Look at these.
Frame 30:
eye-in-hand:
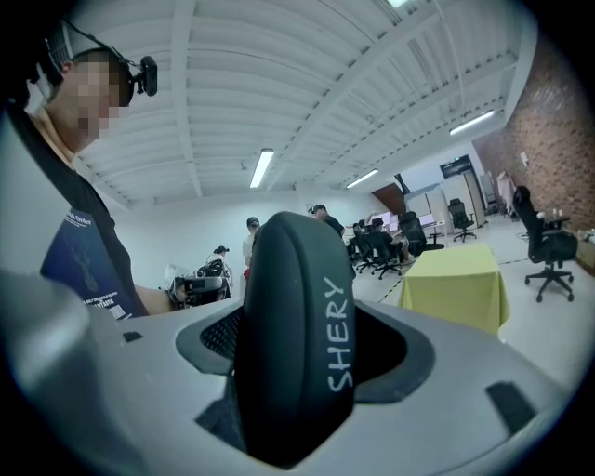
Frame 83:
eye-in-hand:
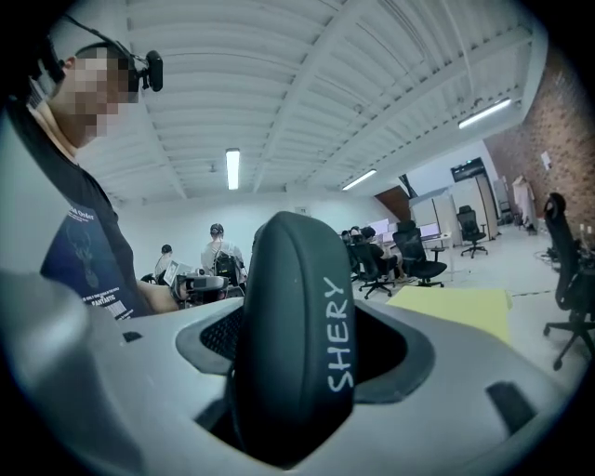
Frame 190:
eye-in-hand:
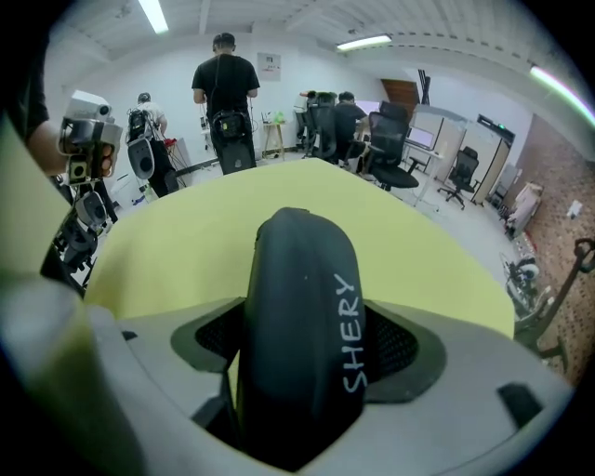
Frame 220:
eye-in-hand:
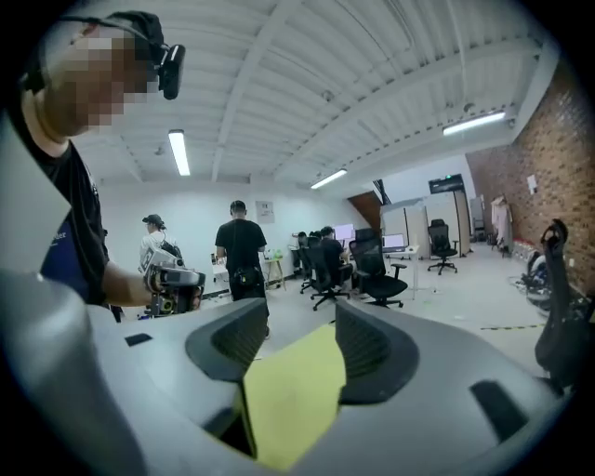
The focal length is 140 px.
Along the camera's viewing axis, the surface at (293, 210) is 13.7 ft out.
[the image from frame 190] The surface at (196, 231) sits 0.7 ft from the camera.
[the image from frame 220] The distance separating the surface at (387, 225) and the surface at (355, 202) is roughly 7.1 ft.
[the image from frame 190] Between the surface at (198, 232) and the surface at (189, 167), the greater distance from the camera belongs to the surface at (189, 167).
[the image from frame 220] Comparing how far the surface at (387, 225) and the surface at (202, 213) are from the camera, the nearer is the surface at (202, 213).
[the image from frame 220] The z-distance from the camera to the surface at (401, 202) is 12.2 ft.
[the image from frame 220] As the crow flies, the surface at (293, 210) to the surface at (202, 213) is 8.0 ft.
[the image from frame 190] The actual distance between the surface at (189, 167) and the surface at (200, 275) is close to 11.4 ft.
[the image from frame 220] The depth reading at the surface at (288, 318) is 6.1 ft.
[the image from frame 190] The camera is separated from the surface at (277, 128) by 8.2 ft.
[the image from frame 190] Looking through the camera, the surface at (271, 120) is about 7.7 ft away.
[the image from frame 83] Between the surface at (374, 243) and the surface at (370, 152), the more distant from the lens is the surface at (370, 152).
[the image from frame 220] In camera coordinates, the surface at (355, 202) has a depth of 19.9 ft.
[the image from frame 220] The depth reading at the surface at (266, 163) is 10.0 ft.
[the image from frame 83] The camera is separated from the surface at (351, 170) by 12.4 ft.
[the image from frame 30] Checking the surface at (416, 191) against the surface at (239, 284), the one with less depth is the surface at (239, 284).
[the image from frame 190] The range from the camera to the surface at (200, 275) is 0.5 ft.
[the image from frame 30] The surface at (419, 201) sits 13.5 ft from the camera.
